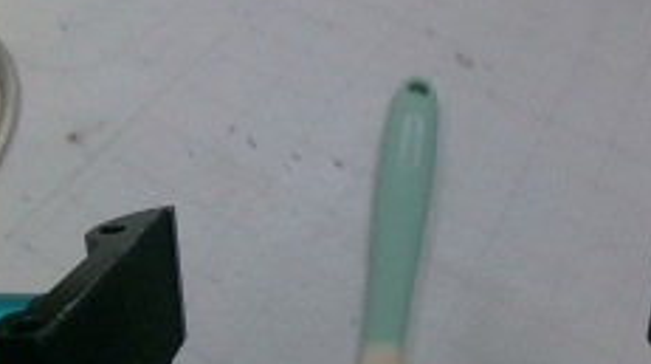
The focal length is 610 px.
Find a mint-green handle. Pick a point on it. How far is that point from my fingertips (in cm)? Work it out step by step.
Where the fingertips would meet: pixel (410, 252), depth ≈ 11.4 cm
Mint-green handle: pixel (410, 134), depth ≈ 21.8 cm
Forward = object depth - fingertip depth = 21.8 - 11.4 = 10.4 cm
Right of the fingertips ≈ 0.9 cm
Down from the fingertips ≈ -3.5 cm
Distance = √(forward² + right² + down²) = √(10.4² + 0.9² + (-3.5)²) = 11.0 cm
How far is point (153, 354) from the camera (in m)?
0.086
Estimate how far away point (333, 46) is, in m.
0.244
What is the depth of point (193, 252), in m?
0.185
